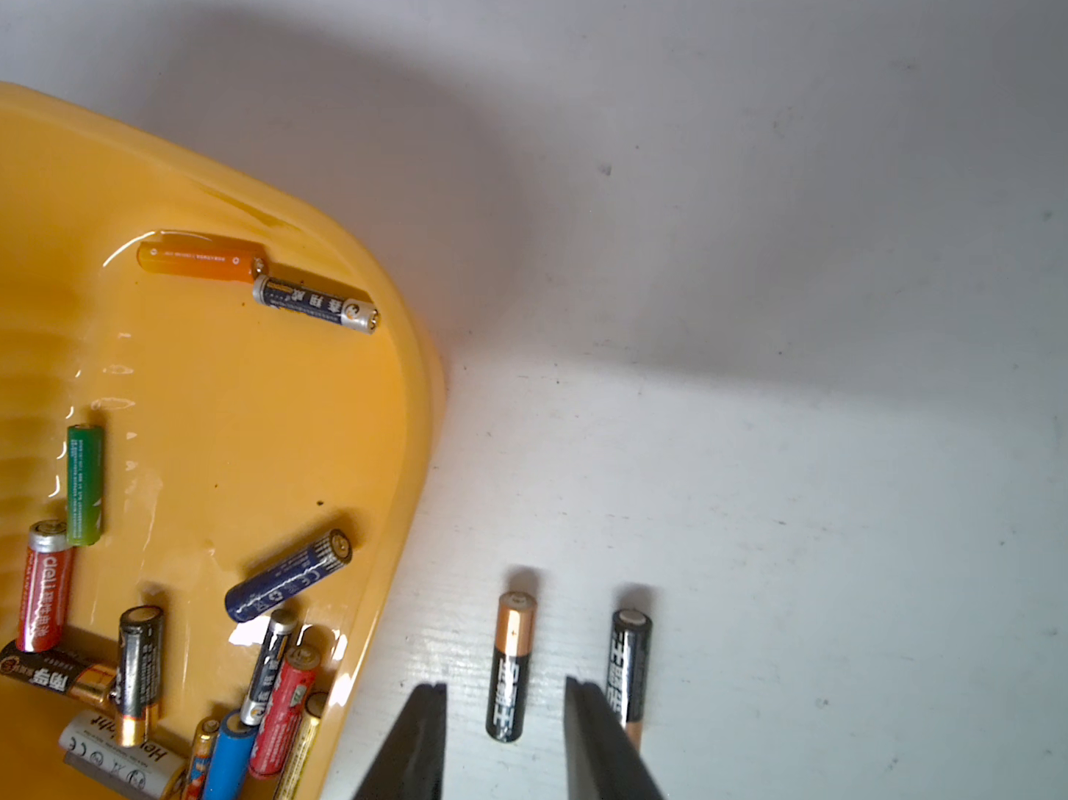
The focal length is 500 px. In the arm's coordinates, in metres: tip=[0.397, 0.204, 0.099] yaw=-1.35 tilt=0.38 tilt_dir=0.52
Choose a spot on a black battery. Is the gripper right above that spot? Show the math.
Black battery: at (629, 662)
Spot straight below the gripper: (527, 553)
Offset right in the picture ≈ 0.035 m
Offset up in the picture ≈ -0.029 m
Picture right, in the arm's axes = (cos(yaw), sin(yaw)) = (cos(-1.35), sin(-1.35)) = (0.219, -0.976)
Picture up, in the arm's axes = (-sin(yaw), cos(yaw)) = (0.976, 0.219)
Move = offset right × picture right + offset up × picture up = 0.035 × (0.219, -0.976) + (-0.029) × (0.976, 0.219) = (-0.021, -0.041) m
Target = tip + move = (0.397, 0.204) + (-0.021, -0.041) = (0.376, 0.163) m
Distance to move = √((-0.021)² + (-0.041)²) = 0.046 m
Lined up (within 0.02 m)? 0.046 ≥ 0.02, so no
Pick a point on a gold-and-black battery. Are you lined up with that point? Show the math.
Gold-and-black battery: at (510, 654)
Spot straight below the gripper: (527, 553)
Offset right in the picture ≈ -0.005 m
Offset up in the picture ≈ -0.030 m
Picture right, in the arm's axes = (cos(yaw), sin(yaw)) = (cos(-1.35), sin(-1.35)) = (0.219, -0.976)
Picture up, in the arm's axes = (-sin(yaw), cos(yaw)) = (0.976, 0.219)
Move = offset right × picture right + offset up × picture up = -0.005 × (0.219, -0.976) + (-0.030) × (0.976, 0.219) = (-0.030, -0.002) m
Target = tip + move = (0.397, 0.204) + (-0.030, -0.002) = (0.367, 0.202) m
Distance to move = √((-0.030)² + (-0.002)²) = 0.030 m
Lined up (within 0.02 m)? 0.030 ≥ 0.02, so no
